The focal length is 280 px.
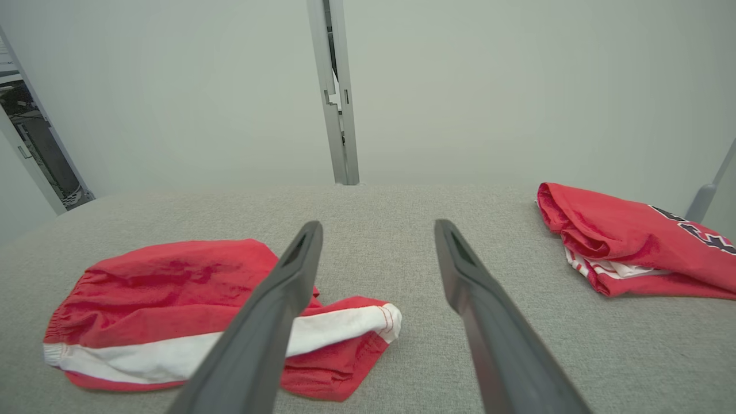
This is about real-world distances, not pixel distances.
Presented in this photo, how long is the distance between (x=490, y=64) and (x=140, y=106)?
984 millimetres

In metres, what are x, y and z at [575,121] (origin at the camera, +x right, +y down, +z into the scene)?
(0.505, -0.206, 0.679)

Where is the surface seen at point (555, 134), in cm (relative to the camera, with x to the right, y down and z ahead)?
(46.9, -17.9, 70.1)

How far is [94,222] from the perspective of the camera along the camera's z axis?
47.6cm

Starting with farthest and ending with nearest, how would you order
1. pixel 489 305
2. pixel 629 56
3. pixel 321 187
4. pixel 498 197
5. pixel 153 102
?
pixel 153 102
pixel 629 56
pixel 321 187
pixel 498 197
pixel 489 305

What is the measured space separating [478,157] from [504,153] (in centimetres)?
6.6

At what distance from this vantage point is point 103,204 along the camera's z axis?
21.62 inches

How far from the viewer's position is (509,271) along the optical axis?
299 mm

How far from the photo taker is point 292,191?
51.5cm

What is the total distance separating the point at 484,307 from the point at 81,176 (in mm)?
1431

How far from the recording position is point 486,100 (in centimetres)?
68.6

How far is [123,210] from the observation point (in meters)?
0.505

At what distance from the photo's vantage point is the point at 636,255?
272mm

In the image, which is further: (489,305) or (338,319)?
(338,319)

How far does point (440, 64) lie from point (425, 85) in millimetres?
58

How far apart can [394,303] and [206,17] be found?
81.8 centimetres

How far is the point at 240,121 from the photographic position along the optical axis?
810mm

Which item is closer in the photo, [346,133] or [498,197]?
[498,197]

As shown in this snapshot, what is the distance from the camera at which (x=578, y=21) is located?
0.583m

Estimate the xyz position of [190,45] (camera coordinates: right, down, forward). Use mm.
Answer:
(-461, -422, 725)

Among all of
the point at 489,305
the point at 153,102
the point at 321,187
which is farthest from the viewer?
the point at 153,102

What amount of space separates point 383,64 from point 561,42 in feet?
1.292

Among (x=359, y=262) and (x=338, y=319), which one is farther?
(x=359, y=262)
